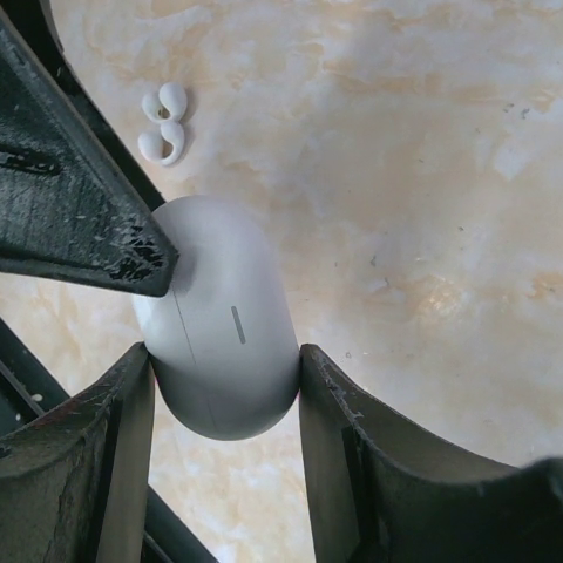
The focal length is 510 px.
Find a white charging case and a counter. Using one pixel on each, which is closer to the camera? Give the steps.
White charging case: pixel (222, 310), depth ≈ 12.5 cm
Counter: pixel (474, 211), depth ≈ 22.1 cm
Depths: 12.5 < 22.1
Closer to the camera: white charging case
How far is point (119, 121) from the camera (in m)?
0.316
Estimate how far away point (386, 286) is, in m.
0.237
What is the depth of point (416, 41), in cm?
23.5
